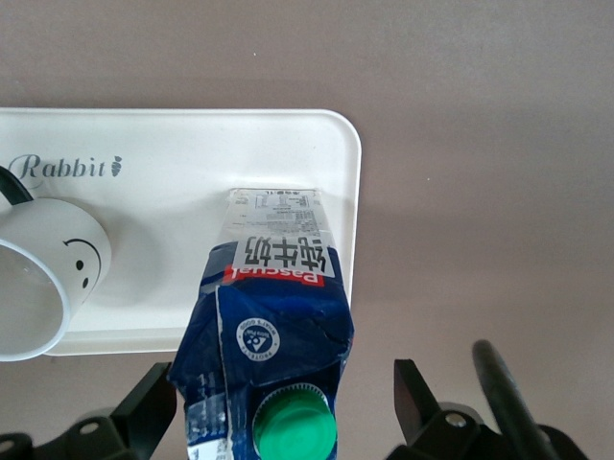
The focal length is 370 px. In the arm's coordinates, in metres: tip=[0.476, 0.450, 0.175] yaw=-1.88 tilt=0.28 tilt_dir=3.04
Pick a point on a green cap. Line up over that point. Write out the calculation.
Green cap: pixel (295, 426)
Where the gripper would land: (284, 366)
Offset right in the image ≈ 0.004 m
Offset up in the image ≈ 0.008 m, ignoring height (the point only appears below the landing spot because of the viewpoint)
Image right, in the arm's axes = (cos(yaw), sin(yaw)) = (cos(-1.88), sin(-1.88)) = (-0.304, -0.953)
Image up, in the arm's axes = (-sin(yaw), cos(yaw)) = (0.953, -0.304)
Move = offset right * image right + offset up * image up = 0.004 * (-0.304, -0.953) + 0.008 * (0.953, -0.304) = (0.006, -0.006) m
Target = tip + move = (0.476, 0.450) + (0.006, -0.006) = (0.482, 0.444) m
Length of the move = sqrt(0.006^2 + (-0.006)^2) = 0.008 m
Lined up to begin with (within 0.02 m)? 0.008 < 0.02, so yes
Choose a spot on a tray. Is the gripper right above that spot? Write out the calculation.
Tray: pixel (154, 172)
Where the gripper would land: (284, 366)
Offset right in the image ≈ -0.101 m
Offset up in the image ≈ 0.049 m
Image right, in the arm's axes = (cos(yaw), sin(yaw)) = (cos(-1.88), sin(-1.88)) = (-0.304, -0.953)
Image up, in the arm's axes = (-sin(yaw), cos(yaw)) = (0.953, -0.304)
Move = offset right * image right + offset up * image up = -0.101 * (-0.304, -0.953) + 0.049 * (0.953, -0.304) = (0.077, 0.081) m
Target = tip + move = (0.476, 0.450) + (0.077, 0.081) = (0.553, 0.531) m
Length of the move = sqrt(0.077^2 + 0.081^2) = 0.112 m
Lined up (within 0.02 m)? 0.112 >= 0.02, so no
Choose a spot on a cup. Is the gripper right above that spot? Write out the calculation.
Cup: pixel (54, 246)
Where the gripper would land: (284, 366)
Offset right in the image ≈ -0.150 m
Offset up in the image ≈ 0.017 m
Image right, in the arm's axes = (cos(yaw), sin(yaw)) = (cos(-1.88), sin(-1.88)) = (-0.304, -0.953)
Image up, in the arm's axes = (-sin(yaw), cos(yaw)) = (0.953, -0.304)
Move = offset right * image right + offset up * image up = -0.150 * (-0.304, -0.953) + 0.017 * (0.953, -0.304) = (0.062, 0.138) m
Target = tip + move = (0.476, 0.450) + (0.062, 0.138) = (0.538, 0.588) m
Length of the move = sqrt(0.062^2 + 0.138^2) = 0.151 m
Lined up (within 0.02 m)? 0.151 >= 0.02, so no
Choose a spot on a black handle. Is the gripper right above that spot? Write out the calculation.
Black handle: pixel (11, 187)
Where the gripper would land: (284, 366)
Offset right in the image ≈ -0.196 m
Offset up in the image ≈ 0.046 m
Image right, in the arm's axes = (cos(yaw), sin(yaw)) = (cos(-1.88), sin(-1.88)) = (-0.304, -0.953)
Image up, in the arm's axes = (-sin(yaw), cos(yaw)) = (0.953, -0.304)
Move = offset right * image right + offset up * image up = -0.196 * (-0.304, -0.953) + 0.046 * (0.953, -0.304) = (0.103, 0.173) m
Target = tip + move = (0.476, 0.450) + (0.103, 0.173) = (0.579, 0.623) m
Length of the move = sqrt(0.103^2 + 0.173^2) = 0.201 m
Lined up (within 0.02 m)? 0.201 >= 0.02, so no
